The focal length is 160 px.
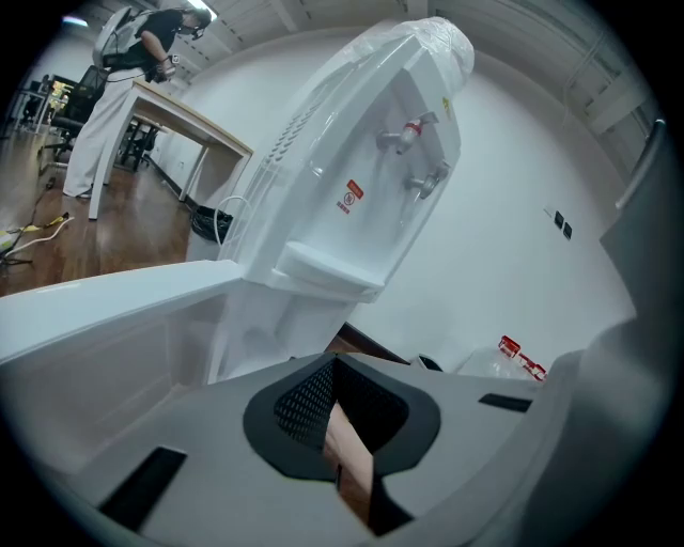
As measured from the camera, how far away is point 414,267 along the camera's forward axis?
0.757 metres

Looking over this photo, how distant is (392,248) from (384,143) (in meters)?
0.189

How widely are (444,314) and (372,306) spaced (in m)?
0.371

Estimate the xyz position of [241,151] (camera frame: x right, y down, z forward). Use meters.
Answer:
(-0.691, -0.841, 0.863)

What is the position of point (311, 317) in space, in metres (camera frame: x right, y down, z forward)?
(-0.080, 0.130, 0.436)

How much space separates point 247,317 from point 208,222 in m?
0.434

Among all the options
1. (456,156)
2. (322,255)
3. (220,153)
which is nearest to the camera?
(322,255)

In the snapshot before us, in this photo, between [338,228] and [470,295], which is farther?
[470,295]

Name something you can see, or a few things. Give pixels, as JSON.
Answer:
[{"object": "white water dispenser", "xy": [363, 172]}]

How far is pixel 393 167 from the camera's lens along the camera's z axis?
0.733 feet

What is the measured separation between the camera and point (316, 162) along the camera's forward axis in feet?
0.460

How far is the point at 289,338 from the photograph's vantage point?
0.475 meters

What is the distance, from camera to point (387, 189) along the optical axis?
0.243 metres

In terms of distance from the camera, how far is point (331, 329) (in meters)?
0.399

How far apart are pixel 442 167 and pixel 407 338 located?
774mm

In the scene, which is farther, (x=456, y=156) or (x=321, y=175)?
(x=456, y=156)

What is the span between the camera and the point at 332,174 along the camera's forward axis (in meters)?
0.179

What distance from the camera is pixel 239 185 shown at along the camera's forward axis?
95.5 cm
